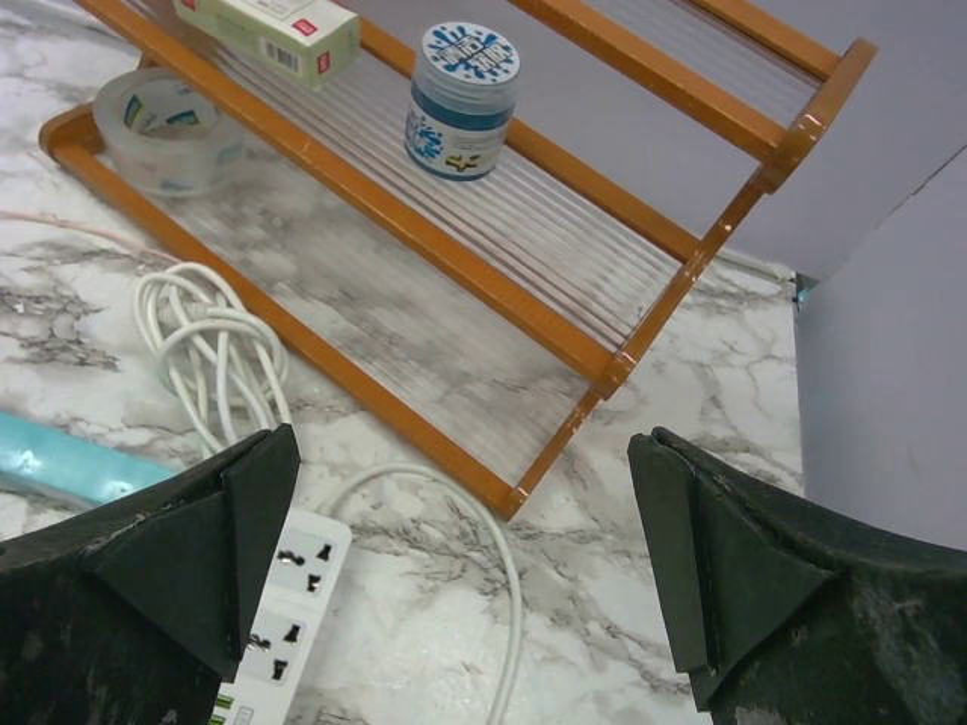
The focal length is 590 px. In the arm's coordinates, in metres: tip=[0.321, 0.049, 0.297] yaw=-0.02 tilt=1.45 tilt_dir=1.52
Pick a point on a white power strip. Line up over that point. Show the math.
White power strip: pixel (313, 542)
Spot straight below the gripper: (381, 631)
Offset right in the picture ≈ -0.048 m
Offset up in the picture ≈ 0.046 m
Picture right, in the arm's axes = (cos(yaw), sin(yaw)) = (cos(-0.02), sin(-0.02)) = (1.000, -0.020)
Picture up, in the arm's axes = (-sin(yaw), cos(yaw)) = (0.020, 1.000)
Move = offset right × picture right + offset up × picture up = -0.048 × (1.000, -0.020) + 0.046 × (0.020, 1.000) = (-0.047, 0.047) m
New position = tip + move = (0.321, 0.049) + (-0.047, 0.047) = (0.274, 0.096) m
Length of the move = √((-0.047)² + 0.047²) = 0.066 m
Lined up to begin with (within 0.02 m)? 0.066 ≥ 0.02, so no
